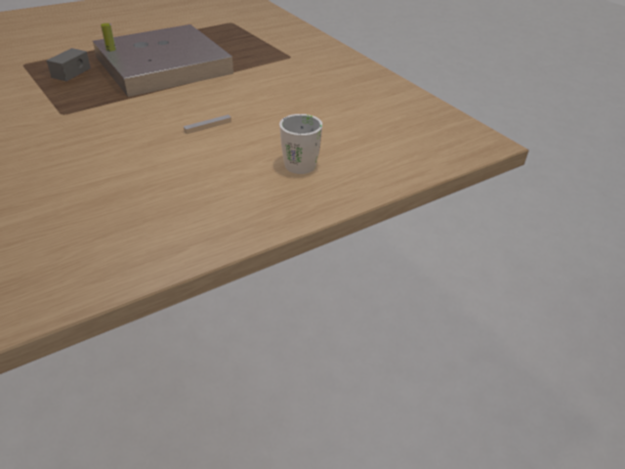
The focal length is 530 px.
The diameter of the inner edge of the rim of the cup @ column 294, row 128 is 5.1 cm.
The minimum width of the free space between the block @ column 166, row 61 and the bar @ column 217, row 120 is 15.2 cm.
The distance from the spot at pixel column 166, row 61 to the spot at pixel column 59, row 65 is 18.0 cm.
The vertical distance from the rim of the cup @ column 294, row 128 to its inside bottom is 6.2 cm.
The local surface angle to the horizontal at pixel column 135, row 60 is 0°.
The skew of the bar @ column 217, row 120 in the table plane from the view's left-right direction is 33°.
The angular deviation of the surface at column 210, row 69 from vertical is 0°.
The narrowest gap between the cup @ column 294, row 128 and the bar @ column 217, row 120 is 13.6 cm.
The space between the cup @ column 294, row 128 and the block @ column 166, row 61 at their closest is 29.3 cm.
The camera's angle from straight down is 50°.
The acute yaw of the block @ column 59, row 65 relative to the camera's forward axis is 21°.
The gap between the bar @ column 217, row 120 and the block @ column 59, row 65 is 28.3 cm.
